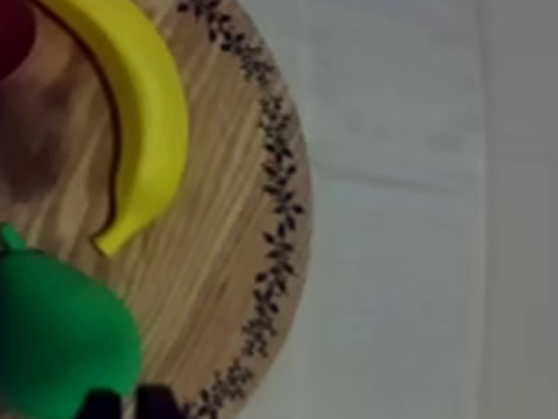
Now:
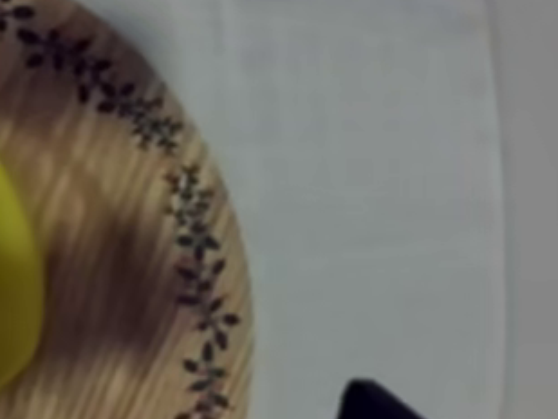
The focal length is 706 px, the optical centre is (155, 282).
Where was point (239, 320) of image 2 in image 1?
[303, 211]
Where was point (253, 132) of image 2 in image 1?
[314, 87]
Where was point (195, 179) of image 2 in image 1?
[279, 106]
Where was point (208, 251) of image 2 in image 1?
[285, 158]
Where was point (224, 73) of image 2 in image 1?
[298, 43]
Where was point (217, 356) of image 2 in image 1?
[287, 234]
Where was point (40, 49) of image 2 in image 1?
[186, 1]
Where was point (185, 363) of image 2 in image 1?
[265, 235]
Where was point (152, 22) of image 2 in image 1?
[254, 0]
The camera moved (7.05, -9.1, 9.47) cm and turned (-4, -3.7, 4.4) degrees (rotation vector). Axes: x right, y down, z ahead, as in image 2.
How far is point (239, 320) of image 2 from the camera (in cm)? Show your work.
Same point in image 1: (303, 211)
Lens distortion: small
Corrected for the turn = (303, 211) rotated by (4, 3.7, -4.4) degrees = (345, 146)
Shift in y = 146 − 320 = -174 px
Pixels from centre = 146 − 282 = -136 px
Depth = (focal length × move down − pixels from centre × move ahead) ÷ shift = (706 × (-9.1) − (-136) × 9.47) ÷ (-174) = (-6424.6 − (-1287.92)) ÷ (-174) = -5136.68 ÷ (-174) = 29.5 cm
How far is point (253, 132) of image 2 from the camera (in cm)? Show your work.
Same point in image 1: (314, 87)
Lens distortion: too large to triangulate
Depth ≈ 30.3 cm
